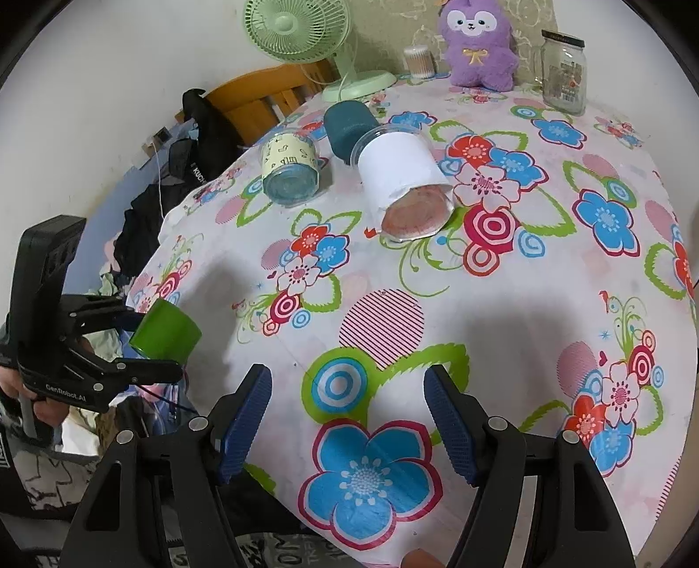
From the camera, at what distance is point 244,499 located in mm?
279

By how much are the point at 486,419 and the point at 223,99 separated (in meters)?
1.149

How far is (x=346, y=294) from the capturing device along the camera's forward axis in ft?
0.683

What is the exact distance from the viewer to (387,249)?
218 millimetres

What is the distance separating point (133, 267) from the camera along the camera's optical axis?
2.917ft

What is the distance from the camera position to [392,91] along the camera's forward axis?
1.416ft

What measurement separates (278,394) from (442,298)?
13.5 centimetres

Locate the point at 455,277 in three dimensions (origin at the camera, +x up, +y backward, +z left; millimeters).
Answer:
(5, -185, -76)

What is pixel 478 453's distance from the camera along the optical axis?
6.1 cm

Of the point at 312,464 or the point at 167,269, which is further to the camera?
the point at 167,269

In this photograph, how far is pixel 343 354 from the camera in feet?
0.599

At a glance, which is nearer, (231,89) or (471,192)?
(471,192)

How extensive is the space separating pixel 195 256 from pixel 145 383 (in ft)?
0.732

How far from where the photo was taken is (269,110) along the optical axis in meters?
0.783

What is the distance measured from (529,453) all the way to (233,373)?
212mm

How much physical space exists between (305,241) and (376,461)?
19.8 centimetres

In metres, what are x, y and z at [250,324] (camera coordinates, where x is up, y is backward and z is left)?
(-0.034, -0.225, 0.086)

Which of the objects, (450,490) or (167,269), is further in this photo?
(167,269)

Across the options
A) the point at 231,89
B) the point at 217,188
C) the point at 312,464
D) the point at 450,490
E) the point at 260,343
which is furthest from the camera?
the point at 231,89

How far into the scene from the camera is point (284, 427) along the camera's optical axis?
16.5 cm

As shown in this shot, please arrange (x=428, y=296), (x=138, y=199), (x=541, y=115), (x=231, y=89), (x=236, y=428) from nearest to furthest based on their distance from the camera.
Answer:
(x=236, y=428), (x=428, y=296), (x=541, y=115), (x=231, y=89), (x=138, y=199)

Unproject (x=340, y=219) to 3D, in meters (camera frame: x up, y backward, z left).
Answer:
(0.062, -0.258, 0.009)

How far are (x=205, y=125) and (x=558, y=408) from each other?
1.153 meters
